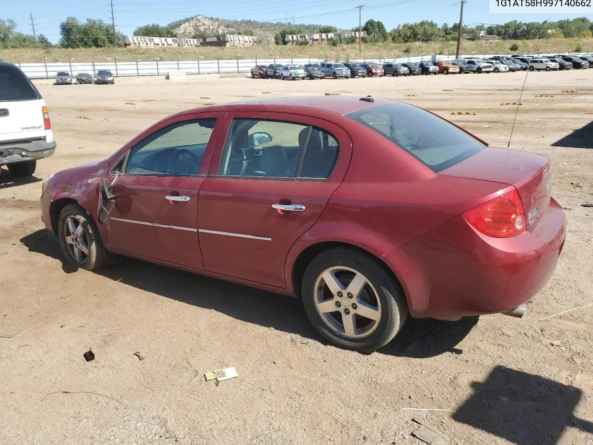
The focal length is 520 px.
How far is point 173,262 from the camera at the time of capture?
4.46m

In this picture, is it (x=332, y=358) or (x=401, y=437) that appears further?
(x=332, y=358)

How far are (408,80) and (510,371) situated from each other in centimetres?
4550

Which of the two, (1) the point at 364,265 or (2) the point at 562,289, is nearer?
(1) the point at 364,265

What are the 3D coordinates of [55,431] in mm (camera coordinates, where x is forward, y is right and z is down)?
(2930, -1368, 1186)

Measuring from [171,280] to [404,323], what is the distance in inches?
90.9

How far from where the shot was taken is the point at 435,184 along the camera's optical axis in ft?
10.4

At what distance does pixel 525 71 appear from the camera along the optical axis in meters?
55.8

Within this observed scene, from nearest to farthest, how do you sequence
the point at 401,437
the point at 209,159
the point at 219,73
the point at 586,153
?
the point at 401,437, the point at 209,159, the point at 586,153, the point at 219,73

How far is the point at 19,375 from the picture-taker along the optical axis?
3502 millimetres

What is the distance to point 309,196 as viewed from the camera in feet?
11.5

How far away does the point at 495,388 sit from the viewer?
3157 mm

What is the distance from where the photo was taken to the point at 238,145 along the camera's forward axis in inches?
161

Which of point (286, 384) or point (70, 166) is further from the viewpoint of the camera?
point (70, 166)

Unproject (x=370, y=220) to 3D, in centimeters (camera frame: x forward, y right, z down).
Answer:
(326, 47, -2)

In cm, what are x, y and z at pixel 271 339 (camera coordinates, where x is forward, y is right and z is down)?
(384, -18, 87)

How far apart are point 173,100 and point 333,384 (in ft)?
90.1

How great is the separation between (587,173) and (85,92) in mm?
37508

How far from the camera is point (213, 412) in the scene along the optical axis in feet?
10.0

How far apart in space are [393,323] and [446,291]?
41 cm

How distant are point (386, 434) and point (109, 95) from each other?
35.8m

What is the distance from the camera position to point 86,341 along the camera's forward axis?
3.92 meters

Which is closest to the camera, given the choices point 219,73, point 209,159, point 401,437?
point 401,437
